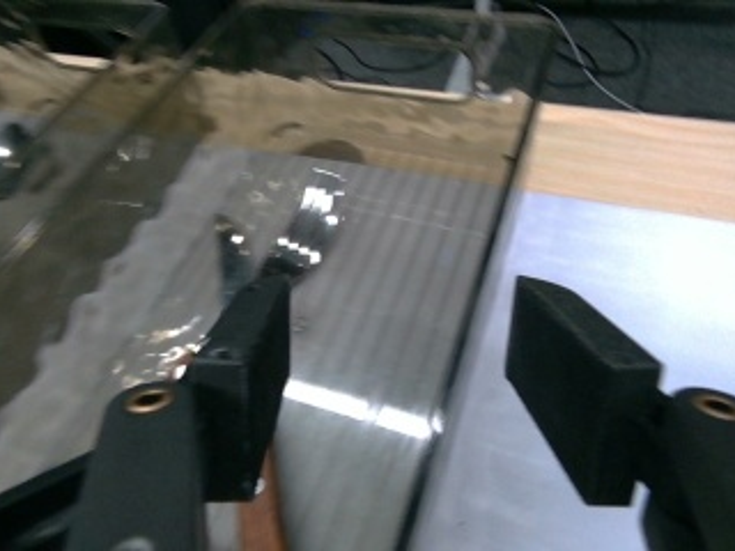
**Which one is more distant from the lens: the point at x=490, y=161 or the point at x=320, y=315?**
Probably the point at x=490, y=161.

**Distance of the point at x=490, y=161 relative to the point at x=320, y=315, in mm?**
Around 121 millimeters, point to point.

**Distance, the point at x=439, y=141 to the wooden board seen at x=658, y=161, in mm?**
I get 116 millimeters.

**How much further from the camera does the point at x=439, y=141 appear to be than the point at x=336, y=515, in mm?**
It's 89 millimeters deeper.

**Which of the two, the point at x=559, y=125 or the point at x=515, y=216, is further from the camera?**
The point at x=559, y=125 is further.

